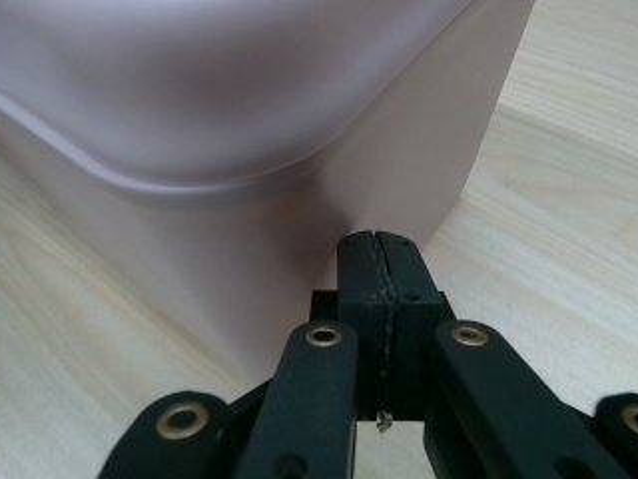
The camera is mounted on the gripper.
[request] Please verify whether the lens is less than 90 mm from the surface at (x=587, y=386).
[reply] No
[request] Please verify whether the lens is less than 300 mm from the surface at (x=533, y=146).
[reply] Yes
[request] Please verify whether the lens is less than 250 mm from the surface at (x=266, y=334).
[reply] Yes
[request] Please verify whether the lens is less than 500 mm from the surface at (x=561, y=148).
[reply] Yes
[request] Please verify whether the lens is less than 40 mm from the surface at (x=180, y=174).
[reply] No
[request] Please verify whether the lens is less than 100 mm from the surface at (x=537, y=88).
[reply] No
